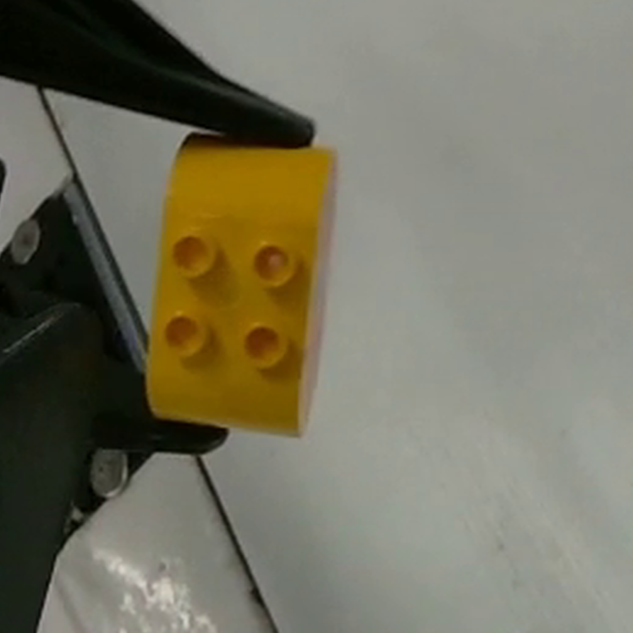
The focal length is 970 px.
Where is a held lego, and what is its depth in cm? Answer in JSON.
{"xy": [243, 284], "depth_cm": 19.2}
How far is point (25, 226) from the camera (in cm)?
63.5
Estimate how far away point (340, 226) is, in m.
0.487
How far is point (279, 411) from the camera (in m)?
0.194
